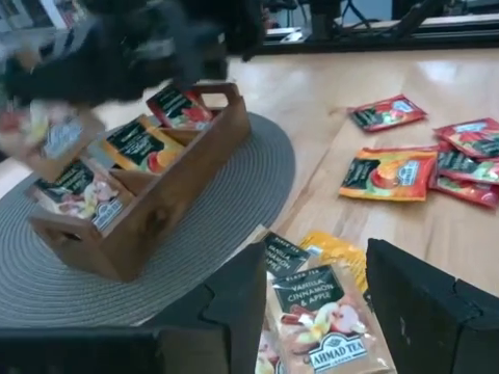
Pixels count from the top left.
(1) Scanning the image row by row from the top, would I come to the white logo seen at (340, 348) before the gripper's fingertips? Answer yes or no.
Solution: No.
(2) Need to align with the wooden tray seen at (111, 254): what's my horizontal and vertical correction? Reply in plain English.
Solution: Aiming the tool tip at the wooden tray seen at (111, 254) without moving forward requires 14.2 cm to the left and 7.8 cm down.
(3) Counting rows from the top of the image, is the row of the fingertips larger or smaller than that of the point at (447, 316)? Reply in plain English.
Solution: The row number is smaller for the fingertips.
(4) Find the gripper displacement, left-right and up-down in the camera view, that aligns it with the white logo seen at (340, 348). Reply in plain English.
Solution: To center the white logo seen at (340, 348) on the tool axis, the gripper moves 2.3 cm to the right and 9.7 cm down.
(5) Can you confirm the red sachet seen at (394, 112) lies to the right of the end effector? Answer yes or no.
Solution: Yes
